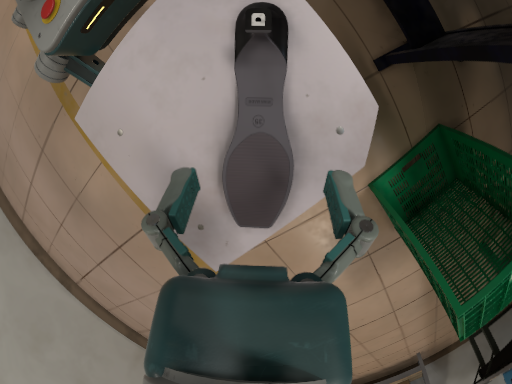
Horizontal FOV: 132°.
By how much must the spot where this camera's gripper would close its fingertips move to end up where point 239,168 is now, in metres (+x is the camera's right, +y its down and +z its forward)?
(-0.017, -0.012, 0.066)

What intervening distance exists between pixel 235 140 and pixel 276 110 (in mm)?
42

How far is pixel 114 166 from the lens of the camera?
21.9 centimetres

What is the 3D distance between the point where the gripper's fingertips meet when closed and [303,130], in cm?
9.4

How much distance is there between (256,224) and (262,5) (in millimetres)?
208

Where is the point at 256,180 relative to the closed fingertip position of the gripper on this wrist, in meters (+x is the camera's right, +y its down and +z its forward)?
(-0.002, -0.002, 0.071)

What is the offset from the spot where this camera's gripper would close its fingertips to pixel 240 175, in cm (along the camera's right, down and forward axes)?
(-1.6, -0.7, 6.9)

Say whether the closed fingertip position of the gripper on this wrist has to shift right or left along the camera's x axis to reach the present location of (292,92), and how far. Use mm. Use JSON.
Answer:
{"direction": "right", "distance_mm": 29}

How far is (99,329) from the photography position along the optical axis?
46.47 inches

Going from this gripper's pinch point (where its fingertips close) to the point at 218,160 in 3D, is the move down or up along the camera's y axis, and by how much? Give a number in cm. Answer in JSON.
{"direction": "up", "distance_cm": 2.3}

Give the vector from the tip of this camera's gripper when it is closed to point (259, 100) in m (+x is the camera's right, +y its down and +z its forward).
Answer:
(0.000, -0.068, 0.053)

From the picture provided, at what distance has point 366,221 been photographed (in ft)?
0.280

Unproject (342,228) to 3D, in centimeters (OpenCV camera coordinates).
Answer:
(3.8, 1.6, 9.2)

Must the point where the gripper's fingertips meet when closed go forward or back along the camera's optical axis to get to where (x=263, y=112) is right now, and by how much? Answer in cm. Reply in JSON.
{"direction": "forward", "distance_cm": 5.4}

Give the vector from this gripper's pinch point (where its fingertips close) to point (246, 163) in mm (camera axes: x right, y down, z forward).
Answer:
(-11, -16, 63)

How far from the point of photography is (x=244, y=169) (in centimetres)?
18.6

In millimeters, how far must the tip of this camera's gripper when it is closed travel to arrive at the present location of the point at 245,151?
66

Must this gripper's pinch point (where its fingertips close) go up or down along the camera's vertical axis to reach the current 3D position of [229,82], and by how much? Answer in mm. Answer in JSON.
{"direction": "up", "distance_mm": 87}

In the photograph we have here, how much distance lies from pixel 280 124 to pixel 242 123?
0.102ft

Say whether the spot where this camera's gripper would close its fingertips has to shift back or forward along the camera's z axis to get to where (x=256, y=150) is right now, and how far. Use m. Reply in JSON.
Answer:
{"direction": "forward", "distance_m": 0.059}
